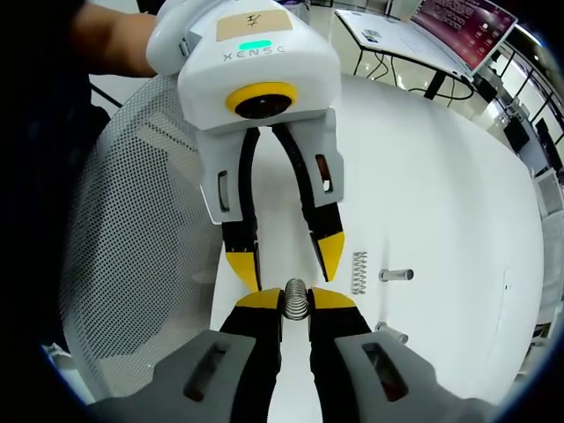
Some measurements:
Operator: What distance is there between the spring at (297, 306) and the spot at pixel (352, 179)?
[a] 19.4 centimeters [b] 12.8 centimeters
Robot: [a] 19.4 centimeters
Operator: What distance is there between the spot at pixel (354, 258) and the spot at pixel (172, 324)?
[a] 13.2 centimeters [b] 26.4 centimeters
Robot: [b] 26.4 centimeters
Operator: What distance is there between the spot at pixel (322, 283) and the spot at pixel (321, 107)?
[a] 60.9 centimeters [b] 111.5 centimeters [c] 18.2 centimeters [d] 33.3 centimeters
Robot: [c] 18.2 centimeters
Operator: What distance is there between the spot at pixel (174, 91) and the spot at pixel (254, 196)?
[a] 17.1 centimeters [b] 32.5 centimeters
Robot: [a] 17.1 centimeters
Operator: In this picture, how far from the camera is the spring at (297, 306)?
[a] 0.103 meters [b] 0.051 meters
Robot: [a] 0.103 meters
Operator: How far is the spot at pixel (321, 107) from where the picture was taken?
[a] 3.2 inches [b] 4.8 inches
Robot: [a] 3.2 inches
